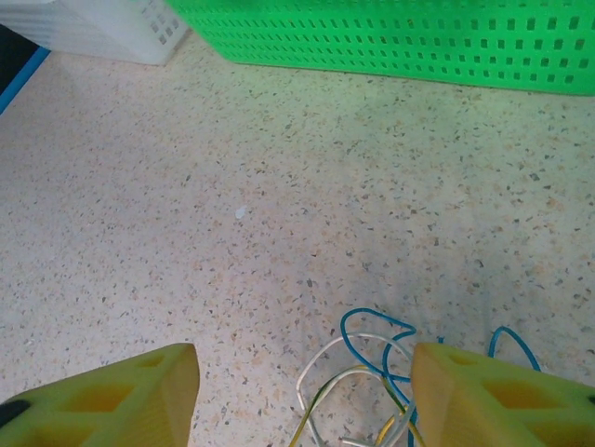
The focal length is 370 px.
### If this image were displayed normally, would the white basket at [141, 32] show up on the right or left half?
Left

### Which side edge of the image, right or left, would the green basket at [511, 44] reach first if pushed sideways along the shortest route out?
Right

